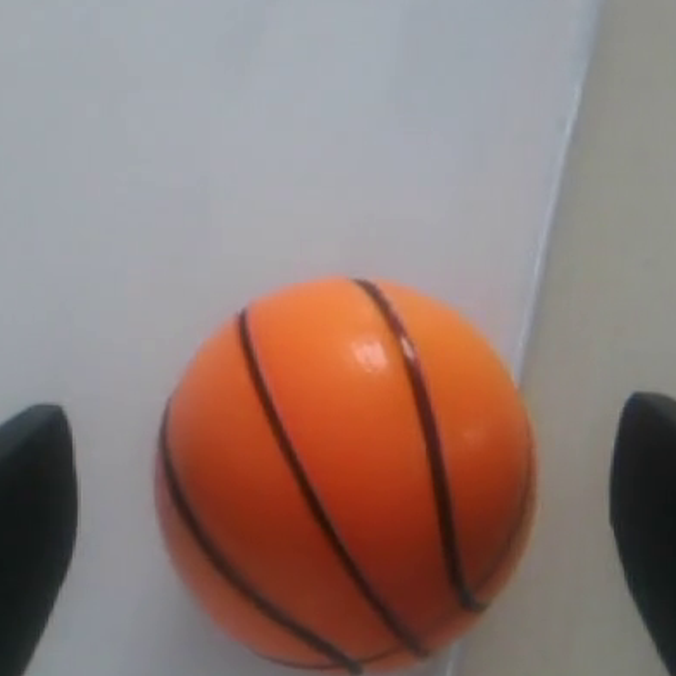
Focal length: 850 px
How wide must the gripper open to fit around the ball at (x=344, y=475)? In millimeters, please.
about 53mm

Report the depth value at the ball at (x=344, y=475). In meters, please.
about 0.105m

